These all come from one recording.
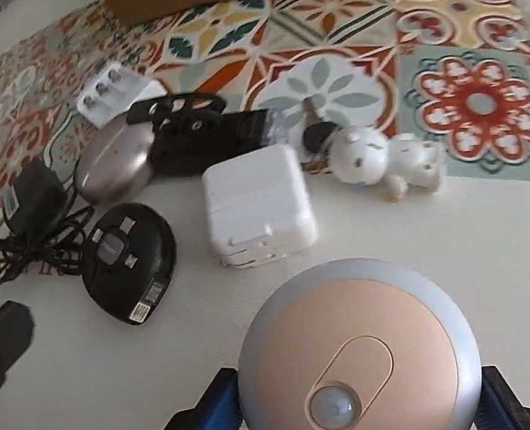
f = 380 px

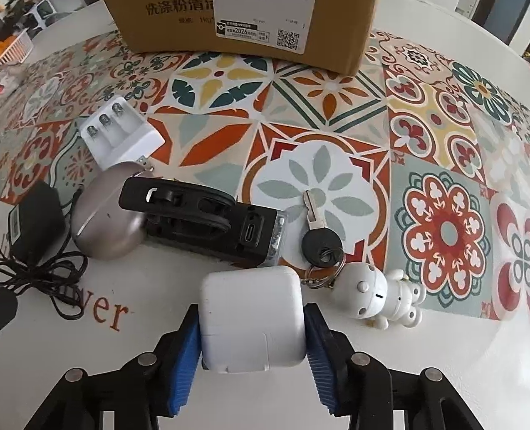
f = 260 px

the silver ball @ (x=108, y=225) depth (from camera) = 11.8 cm
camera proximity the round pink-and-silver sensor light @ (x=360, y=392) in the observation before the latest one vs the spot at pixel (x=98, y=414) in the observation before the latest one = The round pink-and-silver sensor light @ (x=360, y=392) in the observation before the latest one
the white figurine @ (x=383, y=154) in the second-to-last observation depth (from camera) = 15.8 cm
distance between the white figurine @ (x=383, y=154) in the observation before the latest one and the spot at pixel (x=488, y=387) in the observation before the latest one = 10.6 cm
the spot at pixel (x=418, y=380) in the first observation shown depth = 8.1 cm
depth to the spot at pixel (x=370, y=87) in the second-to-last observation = 20.6 cm
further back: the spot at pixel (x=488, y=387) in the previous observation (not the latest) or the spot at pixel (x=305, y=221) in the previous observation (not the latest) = The spot at pixel (x=305, y=221) in the previous observation (not the latest)
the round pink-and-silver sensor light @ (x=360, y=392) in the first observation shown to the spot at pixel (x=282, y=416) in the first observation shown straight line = 2.2 cm
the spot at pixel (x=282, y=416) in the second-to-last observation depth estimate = 8.8 cm
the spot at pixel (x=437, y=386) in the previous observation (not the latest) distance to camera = 8.0 cm
